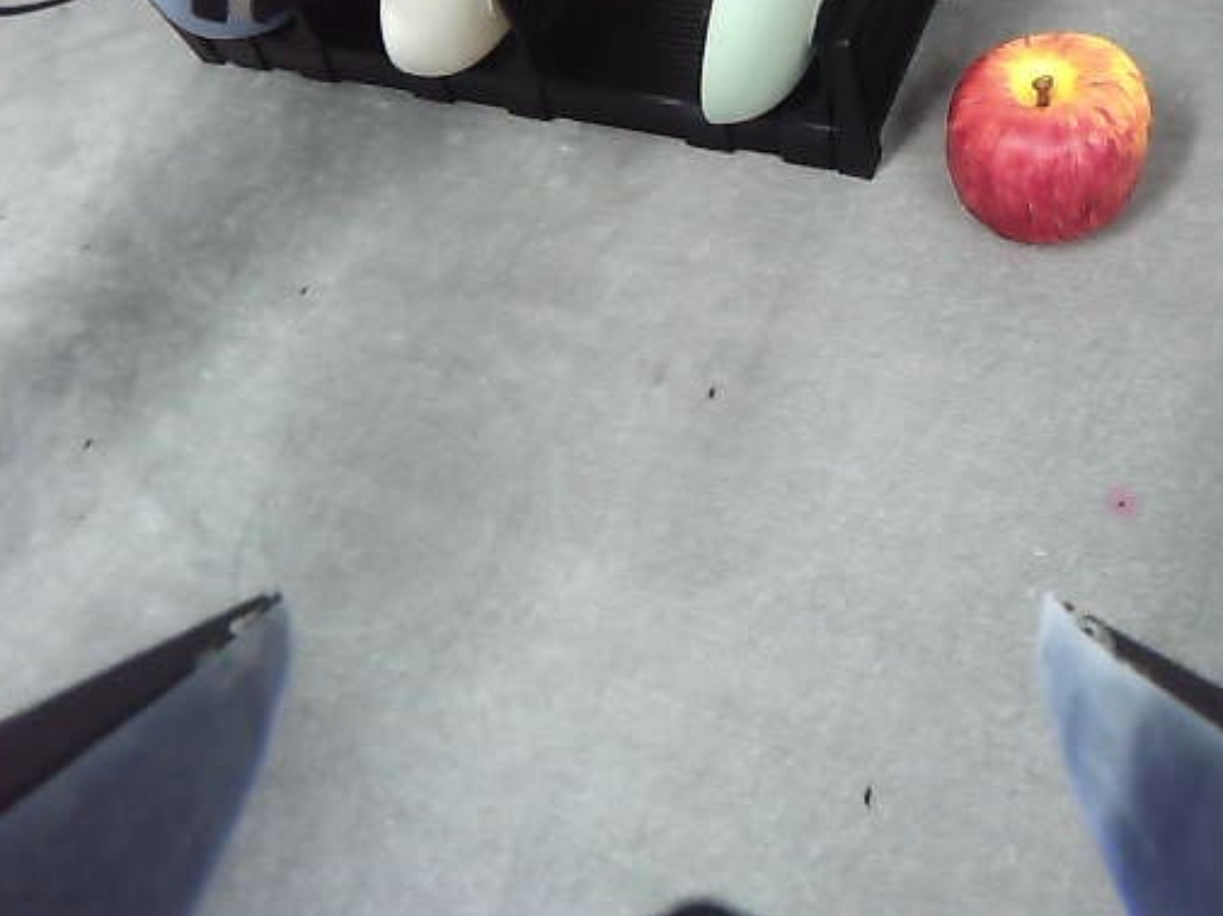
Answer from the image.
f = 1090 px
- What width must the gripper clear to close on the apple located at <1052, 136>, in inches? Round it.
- 3 inches
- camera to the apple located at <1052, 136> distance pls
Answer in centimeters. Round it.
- 38 centimeters
